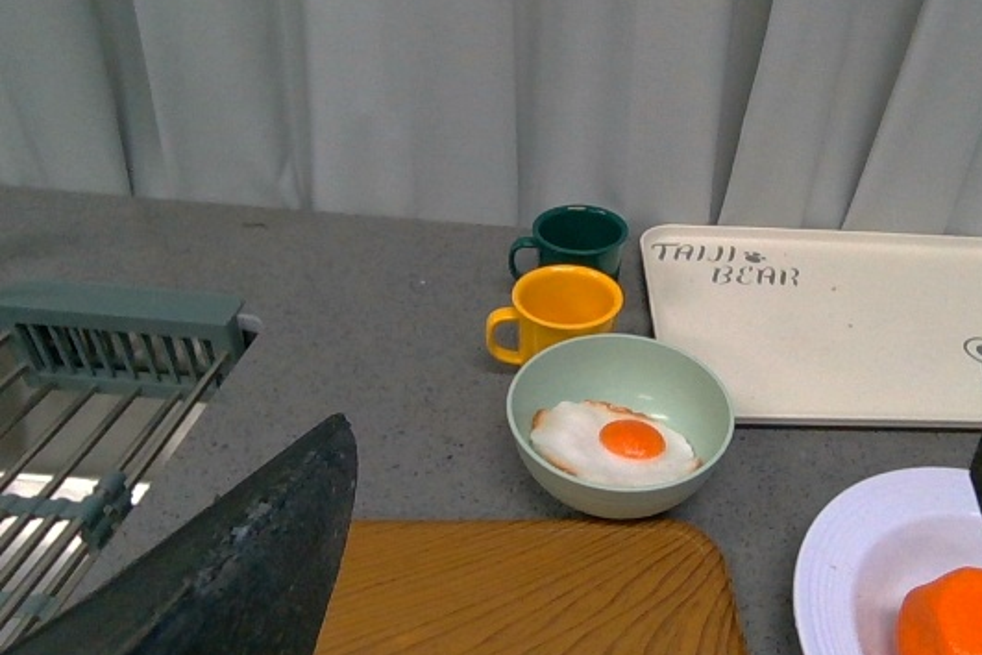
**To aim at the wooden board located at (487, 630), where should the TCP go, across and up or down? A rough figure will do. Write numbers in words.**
left: six centimetres; down: twenty-five centimetres

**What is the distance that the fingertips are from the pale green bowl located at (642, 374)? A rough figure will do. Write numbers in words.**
thirty-nine centimetres

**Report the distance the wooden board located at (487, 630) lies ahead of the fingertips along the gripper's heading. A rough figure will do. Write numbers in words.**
fifteen centimetres

